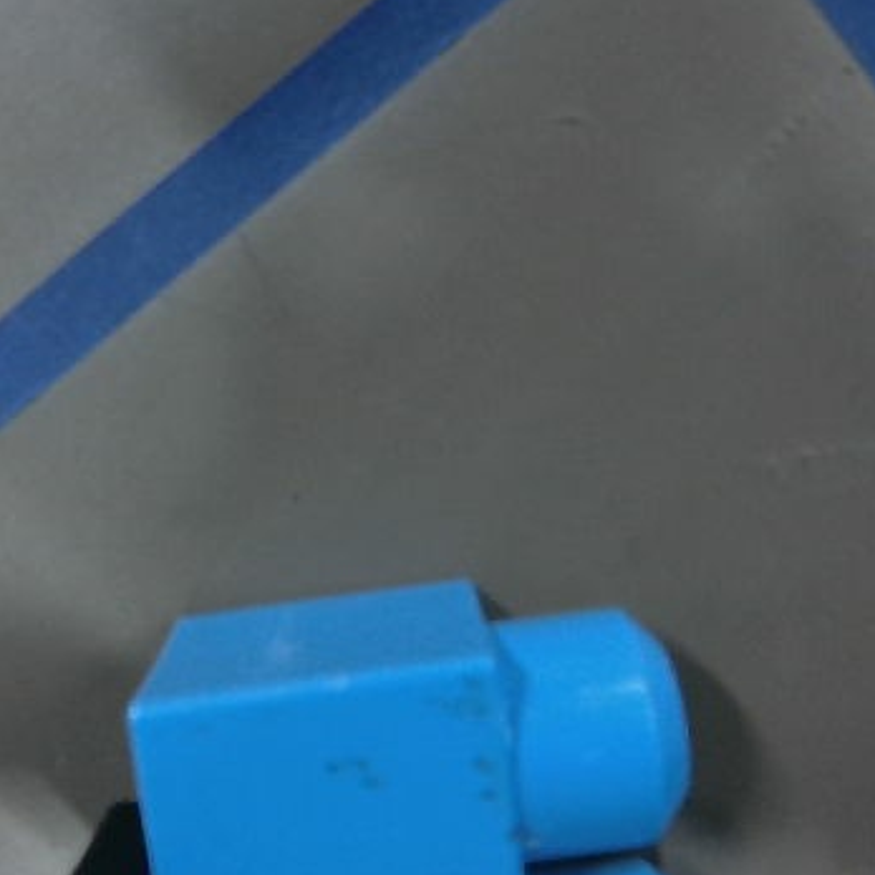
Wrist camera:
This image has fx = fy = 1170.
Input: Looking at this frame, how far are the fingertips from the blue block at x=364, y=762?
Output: approx 5.3 cm
